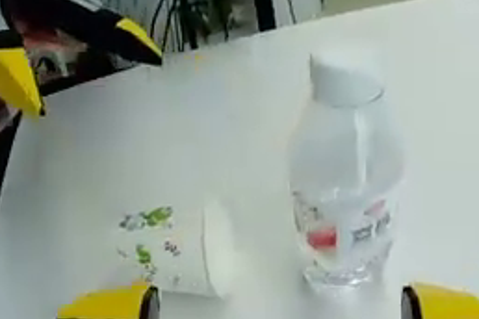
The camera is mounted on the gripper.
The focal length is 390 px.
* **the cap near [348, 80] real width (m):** 0.03
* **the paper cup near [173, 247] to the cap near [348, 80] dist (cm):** 15
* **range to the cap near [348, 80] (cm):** 15
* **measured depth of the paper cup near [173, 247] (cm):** 23
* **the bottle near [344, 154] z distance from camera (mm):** 169
